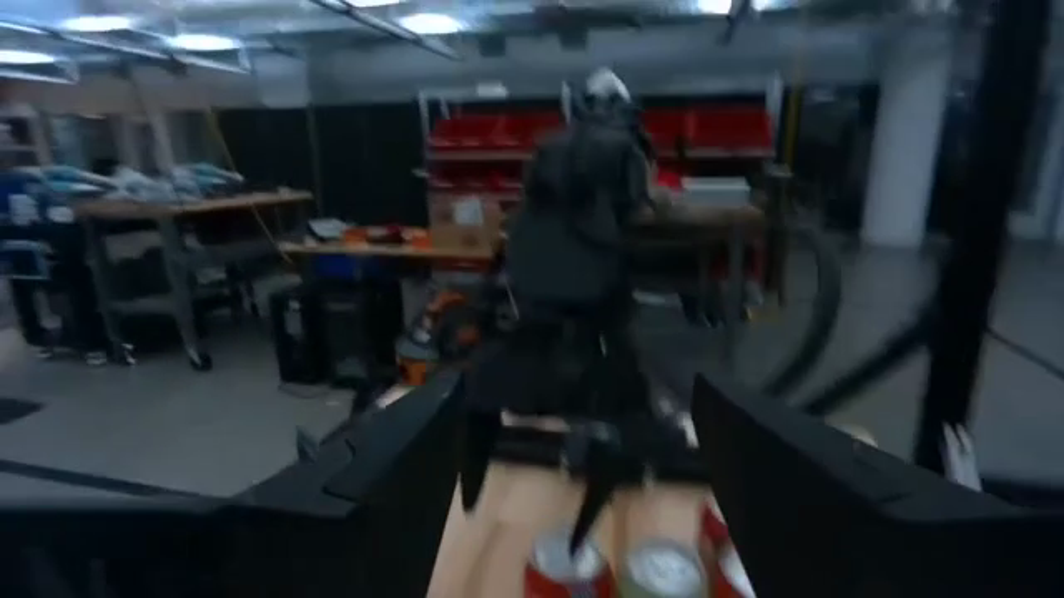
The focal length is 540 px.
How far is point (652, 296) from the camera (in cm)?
323.1
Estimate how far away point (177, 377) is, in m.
3.052
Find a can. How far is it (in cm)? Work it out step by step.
Pixel: (662, 572)
Endpoints: (622, 568), (704, 568)
Apparent size = 704 - 622 = 82 px
Physical size: about 5.6 cm
Distance from the camera = focal length * physical size / apparent size = 540 * 5.6 / 82 = 36.9 cm
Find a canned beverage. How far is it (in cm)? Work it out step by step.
Pixel: (571, 573)
Endpoints: (527, 563), (607, 563)
Apparent size = 607 - 527 = 80 px
Physical size: about 5.6 cm
Distance from the camera = focal length * physical size / apparent size = 540 * 5.6 / 80 = 37.8 cm
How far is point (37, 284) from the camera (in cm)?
313.7
